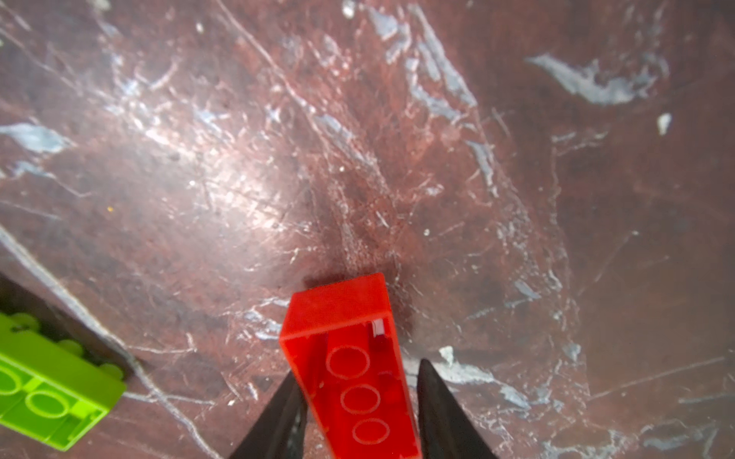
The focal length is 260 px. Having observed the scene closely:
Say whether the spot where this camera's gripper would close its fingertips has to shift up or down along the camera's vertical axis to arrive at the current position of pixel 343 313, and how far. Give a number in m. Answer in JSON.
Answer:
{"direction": "up", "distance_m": 0.027}

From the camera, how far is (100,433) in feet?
0.384

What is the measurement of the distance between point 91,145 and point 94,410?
93 mm

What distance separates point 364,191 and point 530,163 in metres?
0.052

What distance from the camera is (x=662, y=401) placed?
0.419 ft

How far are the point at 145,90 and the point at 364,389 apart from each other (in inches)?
4.05

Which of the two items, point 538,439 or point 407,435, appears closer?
point 407,435

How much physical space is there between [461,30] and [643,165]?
7.2cm

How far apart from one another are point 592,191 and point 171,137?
131 millimetres

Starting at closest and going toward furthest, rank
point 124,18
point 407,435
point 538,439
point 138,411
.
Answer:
point 124,18 < point 407,435 < point 138,411 < point 538,439

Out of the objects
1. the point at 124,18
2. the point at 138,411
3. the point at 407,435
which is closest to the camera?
the point at 124,18

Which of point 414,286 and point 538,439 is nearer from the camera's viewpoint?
point 414,286

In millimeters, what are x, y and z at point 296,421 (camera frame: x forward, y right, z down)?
(79, -20, 56)

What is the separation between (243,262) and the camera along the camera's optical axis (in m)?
0.088

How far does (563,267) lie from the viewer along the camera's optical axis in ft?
0.313

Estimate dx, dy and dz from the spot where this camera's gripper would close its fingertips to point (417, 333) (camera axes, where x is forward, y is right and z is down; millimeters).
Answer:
(8, 22, -10)

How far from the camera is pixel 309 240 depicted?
0.087 m

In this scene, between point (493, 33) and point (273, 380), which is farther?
point (273, 380)

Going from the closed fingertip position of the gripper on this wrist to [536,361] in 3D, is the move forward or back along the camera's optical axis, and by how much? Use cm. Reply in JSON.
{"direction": "forward", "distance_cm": 1.8}

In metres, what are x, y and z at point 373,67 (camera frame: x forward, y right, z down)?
(0.069, 0.003, -0.039)

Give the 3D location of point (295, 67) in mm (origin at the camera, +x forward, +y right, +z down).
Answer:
(68, -17, -39)

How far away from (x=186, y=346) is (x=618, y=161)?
163 mm

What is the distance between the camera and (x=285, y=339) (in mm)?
70

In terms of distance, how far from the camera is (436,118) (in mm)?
74

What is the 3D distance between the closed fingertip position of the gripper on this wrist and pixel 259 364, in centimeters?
4.4

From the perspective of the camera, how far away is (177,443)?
0.401ft

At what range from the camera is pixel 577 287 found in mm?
99
